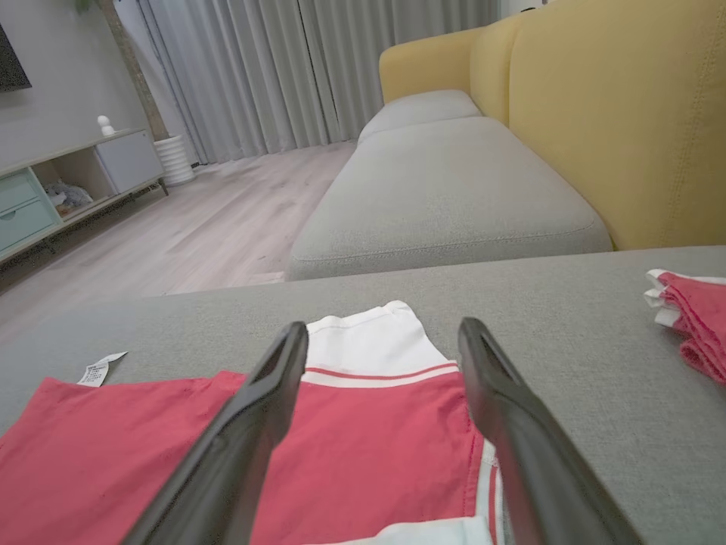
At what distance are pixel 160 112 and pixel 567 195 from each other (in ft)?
12.089

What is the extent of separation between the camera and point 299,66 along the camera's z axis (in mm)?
3462

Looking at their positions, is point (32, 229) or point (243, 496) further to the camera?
point (32, 229)

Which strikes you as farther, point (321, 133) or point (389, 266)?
point (321, 133)

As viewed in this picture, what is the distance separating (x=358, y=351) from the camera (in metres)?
0.321

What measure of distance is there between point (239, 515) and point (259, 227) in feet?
6.295

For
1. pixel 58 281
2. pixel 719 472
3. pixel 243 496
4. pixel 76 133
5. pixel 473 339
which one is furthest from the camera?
pixel 76 133

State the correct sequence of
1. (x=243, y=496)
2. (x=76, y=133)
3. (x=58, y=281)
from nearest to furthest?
1. (x=243, y=496)
2. (x=58, y=281)
3. (x=76, y=133)

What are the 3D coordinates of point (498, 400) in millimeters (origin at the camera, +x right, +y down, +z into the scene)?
(30, 28, 79)

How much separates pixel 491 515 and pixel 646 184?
0.539 meters

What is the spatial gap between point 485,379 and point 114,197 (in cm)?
297.5

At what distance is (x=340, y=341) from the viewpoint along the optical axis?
33.7cm

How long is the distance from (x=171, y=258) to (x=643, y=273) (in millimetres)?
1827

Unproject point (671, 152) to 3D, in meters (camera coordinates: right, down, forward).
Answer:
(0.403, -0.158, 0.476)

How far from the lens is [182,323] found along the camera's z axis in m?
0.450

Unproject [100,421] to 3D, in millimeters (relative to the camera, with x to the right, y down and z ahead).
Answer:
(-225, 128, 314)

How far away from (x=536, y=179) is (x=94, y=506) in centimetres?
78.6

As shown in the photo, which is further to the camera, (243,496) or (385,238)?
(385,238)

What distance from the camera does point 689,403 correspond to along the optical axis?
22.3cm

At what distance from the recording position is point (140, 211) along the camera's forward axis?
2.707 metres

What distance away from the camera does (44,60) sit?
8.034 ft

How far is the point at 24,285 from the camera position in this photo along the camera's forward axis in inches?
72.66

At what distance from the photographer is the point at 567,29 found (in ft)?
2.659
